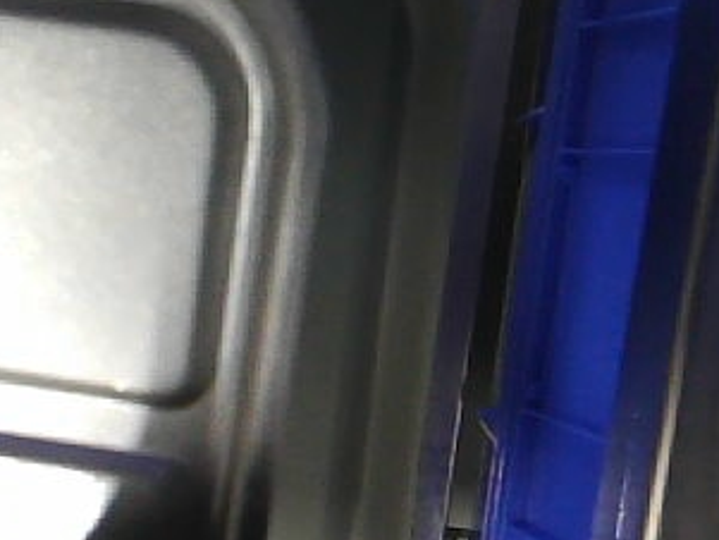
the point at (x=309, y=135) z distance from camera: 112 millimetres
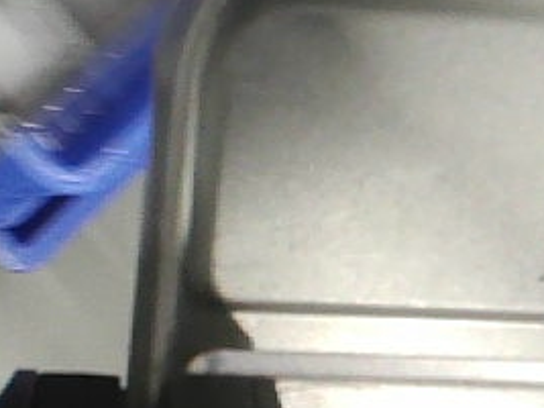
the point at (x=351, y=384) z distance from camera: 141 millimetres
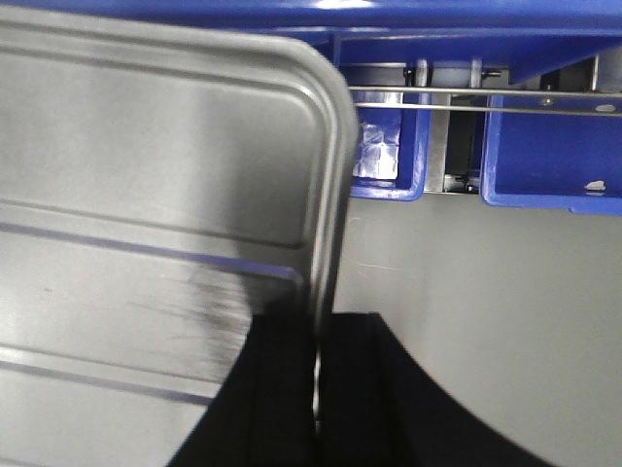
the point at (x=101, y=45) z distance from camera: 114 millimetres
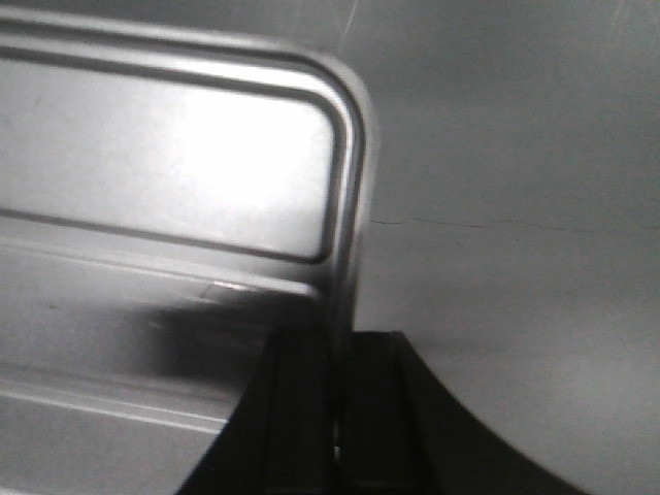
the point at (x=155, y=438) z distance from camera: 133 millimetres
